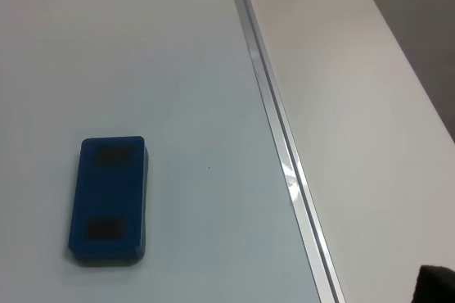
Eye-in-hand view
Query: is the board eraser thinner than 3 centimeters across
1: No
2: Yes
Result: 1
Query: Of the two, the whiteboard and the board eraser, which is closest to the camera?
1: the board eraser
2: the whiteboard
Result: 1
